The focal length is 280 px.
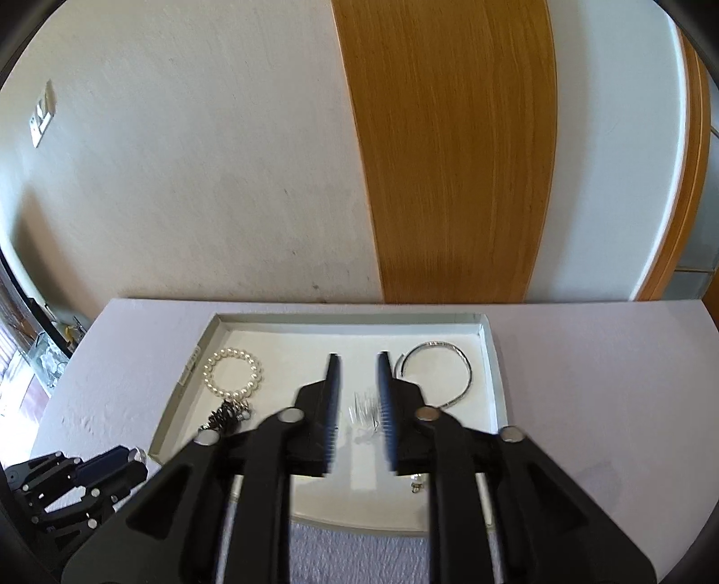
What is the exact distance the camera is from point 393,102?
0.550ft

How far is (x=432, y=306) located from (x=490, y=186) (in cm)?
13.2

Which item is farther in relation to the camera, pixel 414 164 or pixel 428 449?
pixel 414 164

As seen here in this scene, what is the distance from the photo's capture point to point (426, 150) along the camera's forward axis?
0.622 feet

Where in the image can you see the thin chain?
(365, 411)

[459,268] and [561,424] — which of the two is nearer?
[561,424]

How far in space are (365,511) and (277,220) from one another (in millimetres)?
279

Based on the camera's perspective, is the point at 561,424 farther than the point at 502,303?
No

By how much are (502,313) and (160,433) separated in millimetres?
370

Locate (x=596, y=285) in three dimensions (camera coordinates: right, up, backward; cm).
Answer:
(29.1, 1.1, -24.5)

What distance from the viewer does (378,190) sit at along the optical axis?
0.22 meters

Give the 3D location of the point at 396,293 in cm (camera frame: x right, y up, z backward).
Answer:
(4.2, 0.1, -29.8)

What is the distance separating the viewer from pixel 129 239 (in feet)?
1.10

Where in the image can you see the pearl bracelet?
[233, 373]

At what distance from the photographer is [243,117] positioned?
0.20m

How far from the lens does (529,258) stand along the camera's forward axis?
235 millimetres

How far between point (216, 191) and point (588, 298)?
1.499ft

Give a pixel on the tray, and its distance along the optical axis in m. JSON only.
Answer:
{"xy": [492, 359], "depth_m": 0.210}

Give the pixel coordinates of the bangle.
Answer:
[438, 375]

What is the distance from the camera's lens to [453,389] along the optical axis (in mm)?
217

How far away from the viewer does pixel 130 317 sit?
0.38 meters
